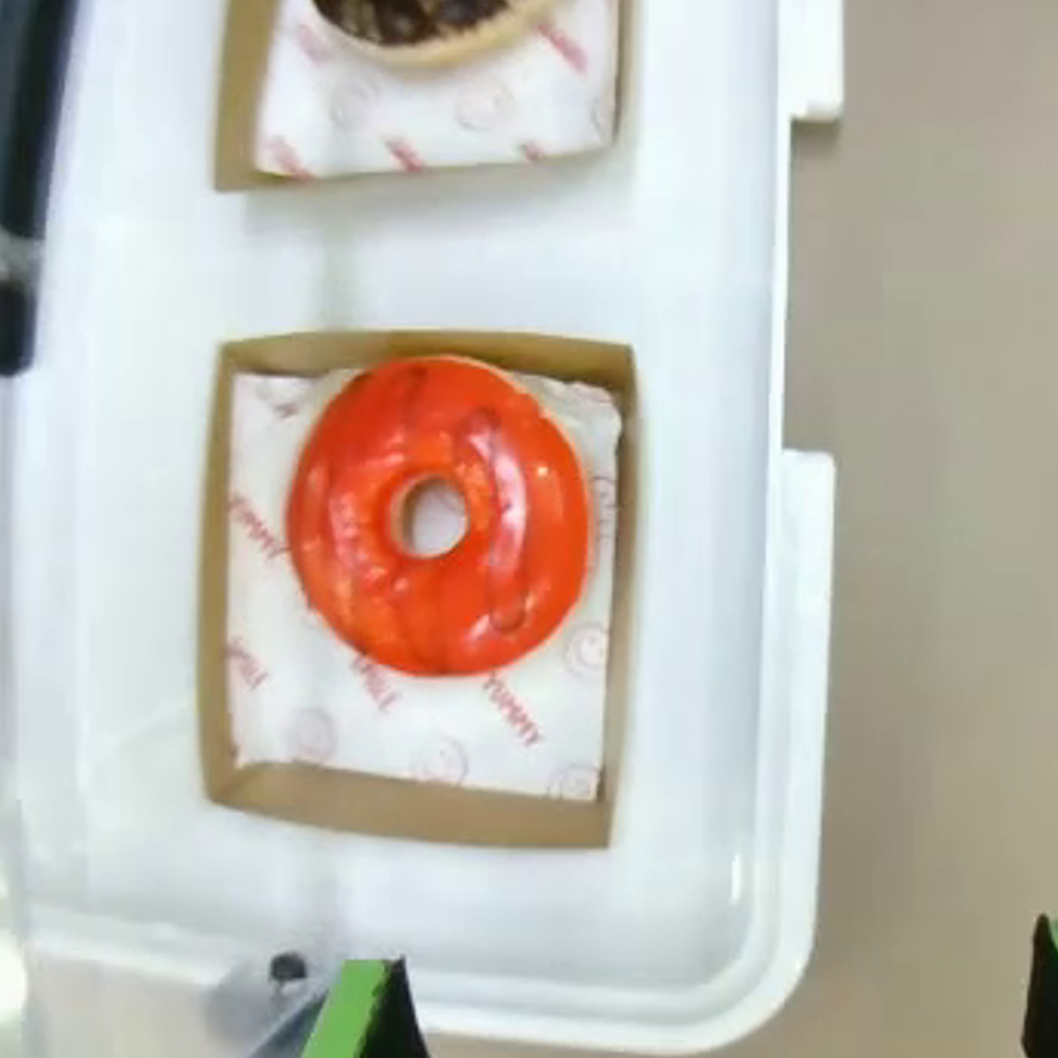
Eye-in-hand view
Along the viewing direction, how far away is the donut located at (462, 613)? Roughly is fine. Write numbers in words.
thirty-one centimetres

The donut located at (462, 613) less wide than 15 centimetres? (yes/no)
yes

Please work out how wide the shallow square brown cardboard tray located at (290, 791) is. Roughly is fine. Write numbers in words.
thirteen centimetres

